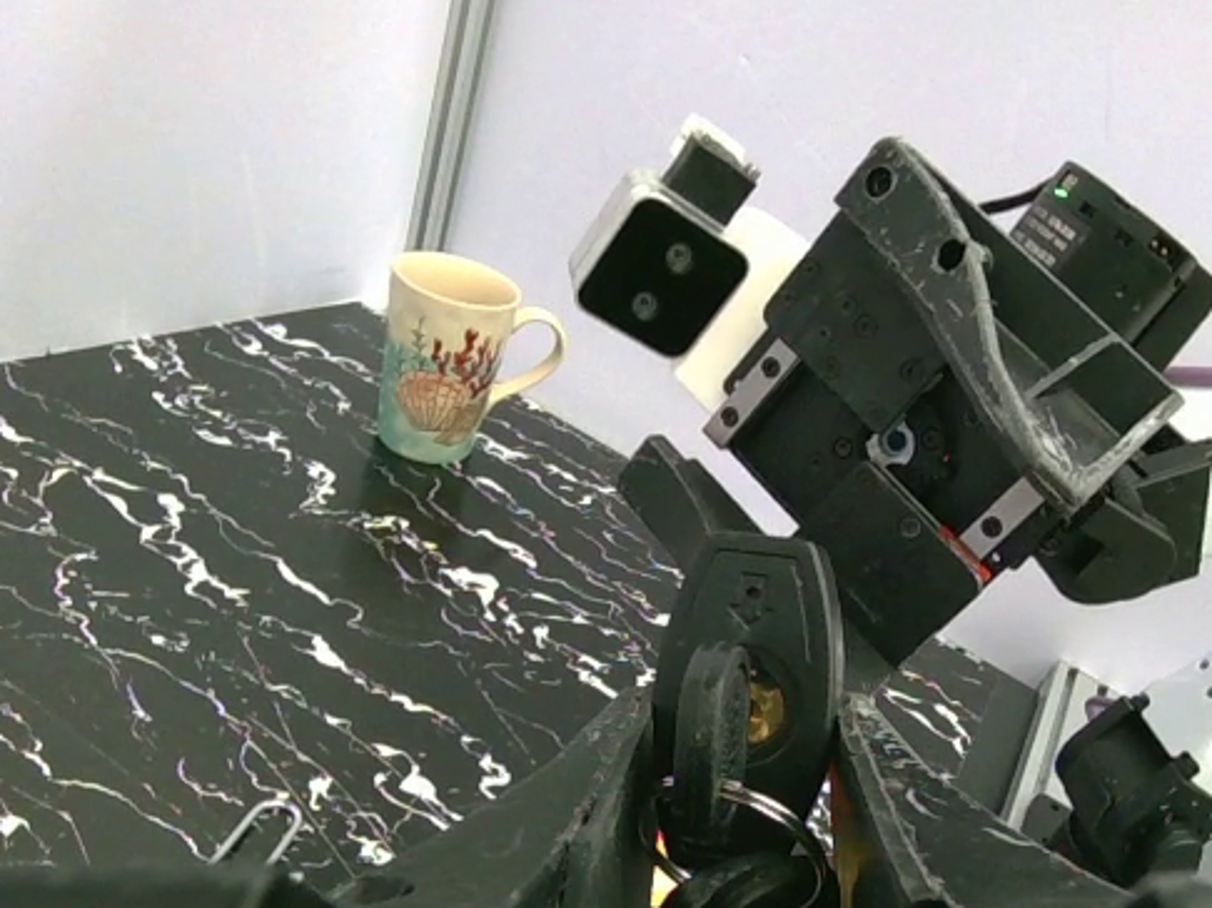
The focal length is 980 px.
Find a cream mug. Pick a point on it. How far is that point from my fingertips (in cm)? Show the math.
Where the fingertips would meet: at (741, 716), depth: about 14.9 cm
Cream mug: at (455, 313), depth: about 67.9 cm
Forward = object depth - fingertip depth = 67.9 - 14.9 = 53.0 cm
Right of the fingertips: about -20.8 cm
Down from the fingertips: about -21.4 cm
Straight-line distance = sqrt(forward^2 + right^2 + down^2) = sqrt(53.0^2 + (-20.8)^2 + (-21.4)^2) = 60.8 cm
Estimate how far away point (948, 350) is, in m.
0.22
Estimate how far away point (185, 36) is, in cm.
65.5
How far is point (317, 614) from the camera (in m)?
0.58
